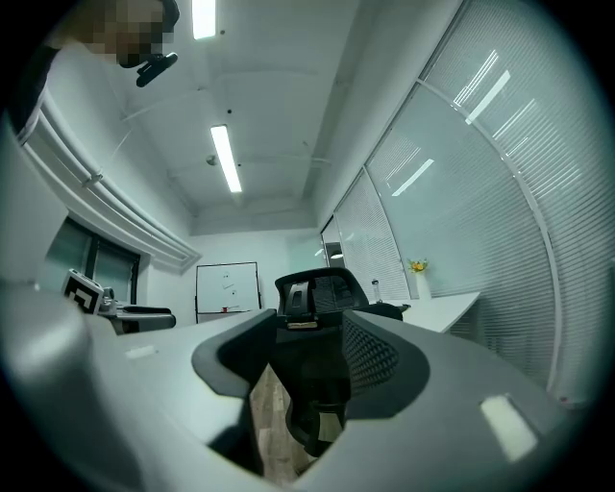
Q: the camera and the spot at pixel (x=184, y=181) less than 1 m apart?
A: no
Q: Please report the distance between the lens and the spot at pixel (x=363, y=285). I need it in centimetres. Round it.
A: 185 cm
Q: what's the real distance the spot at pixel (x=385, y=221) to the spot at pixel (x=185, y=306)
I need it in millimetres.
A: 3875 mm
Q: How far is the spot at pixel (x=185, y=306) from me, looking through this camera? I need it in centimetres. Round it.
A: 240 cm
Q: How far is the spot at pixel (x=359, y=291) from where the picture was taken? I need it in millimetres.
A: 448 mm
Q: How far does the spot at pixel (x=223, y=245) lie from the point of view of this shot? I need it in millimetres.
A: 3010 mm
